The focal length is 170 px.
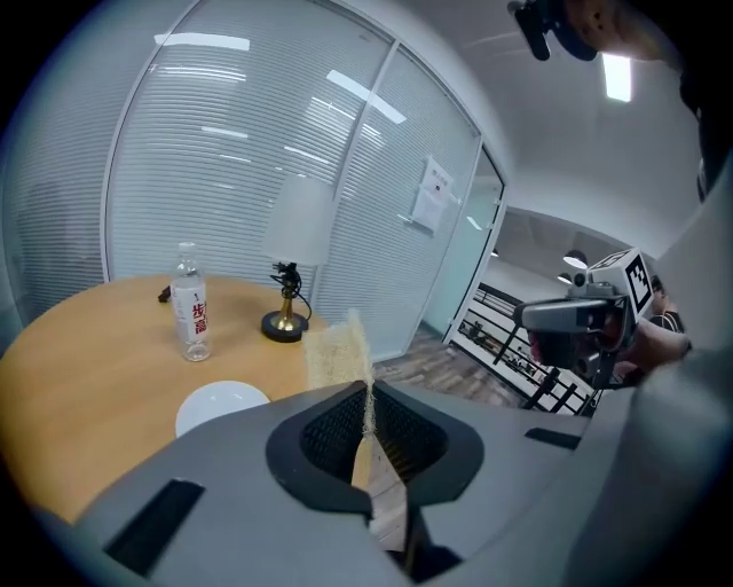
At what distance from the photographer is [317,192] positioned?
31.4 centimetres

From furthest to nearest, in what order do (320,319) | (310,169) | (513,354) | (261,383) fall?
(513,354) → (310,169) → (320,319) → (261,383)

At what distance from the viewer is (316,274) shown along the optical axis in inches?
36.87

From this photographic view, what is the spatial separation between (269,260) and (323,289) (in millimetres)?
349

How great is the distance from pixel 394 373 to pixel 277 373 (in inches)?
54.56

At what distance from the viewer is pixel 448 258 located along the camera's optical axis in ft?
4.99

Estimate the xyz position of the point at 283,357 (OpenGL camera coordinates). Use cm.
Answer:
(-19.0, -13.9, -36.7)

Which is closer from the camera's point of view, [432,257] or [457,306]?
[432,257]

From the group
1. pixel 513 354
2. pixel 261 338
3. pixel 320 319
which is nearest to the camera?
pixel 261 338

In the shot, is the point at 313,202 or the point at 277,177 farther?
the point at 277,177

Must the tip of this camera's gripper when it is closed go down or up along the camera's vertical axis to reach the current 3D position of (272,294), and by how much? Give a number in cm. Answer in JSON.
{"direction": "up", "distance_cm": 6.6}

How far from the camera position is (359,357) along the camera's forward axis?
4.75 inches

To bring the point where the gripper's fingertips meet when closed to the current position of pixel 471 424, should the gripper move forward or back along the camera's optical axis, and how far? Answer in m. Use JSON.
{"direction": "back", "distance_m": 0.058}

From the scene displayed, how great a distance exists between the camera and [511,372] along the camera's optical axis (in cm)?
180.4

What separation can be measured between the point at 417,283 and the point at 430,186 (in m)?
0.78

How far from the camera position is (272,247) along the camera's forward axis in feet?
1.04

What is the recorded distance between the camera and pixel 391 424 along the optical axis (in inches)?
3.30

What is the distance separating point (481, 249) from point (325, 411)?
2.58m

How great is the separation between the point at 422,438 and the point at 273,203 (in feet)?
2.95

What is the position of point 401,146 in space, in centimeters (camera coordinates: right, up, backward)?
(21.9, 92.6, -84.8)

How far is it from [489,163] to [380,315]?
209.4 cm

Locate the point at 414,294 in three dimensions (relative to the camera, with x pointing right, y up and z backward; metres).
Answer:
(0.422, 0.028, -1.477)

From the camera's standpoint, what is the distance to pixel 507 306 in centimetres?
211.3

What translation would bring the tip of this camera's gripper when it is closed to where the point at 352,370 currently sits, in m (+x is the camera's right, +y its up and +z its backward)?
(-0.018, 0.000, -0.010)

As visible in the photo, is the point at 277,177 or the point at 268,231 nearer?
the point at 268,231

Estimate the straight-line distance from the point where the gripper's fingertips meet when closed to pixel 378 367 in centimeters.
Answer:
155.6

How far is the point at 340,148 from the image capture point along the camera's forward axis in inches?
27.81
